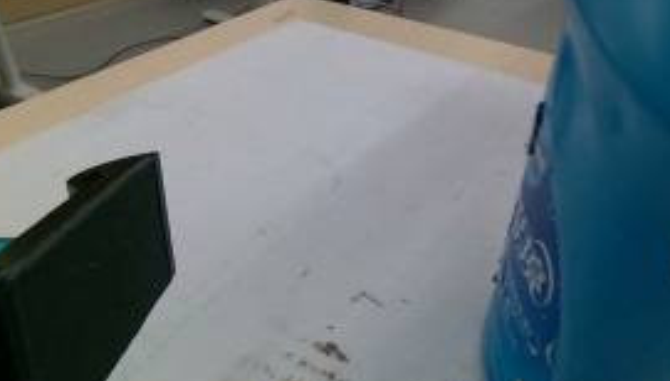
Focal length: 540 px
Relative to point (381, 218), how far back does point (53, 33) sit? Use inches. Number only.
73.6

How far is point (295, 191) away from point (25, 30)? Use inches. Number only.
91.4

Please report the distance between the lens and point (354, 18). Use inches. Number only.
23.7

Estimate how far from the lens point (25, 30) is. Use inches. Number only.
86.3

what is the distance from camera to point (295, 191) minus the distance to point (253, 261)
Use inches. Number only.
1.8

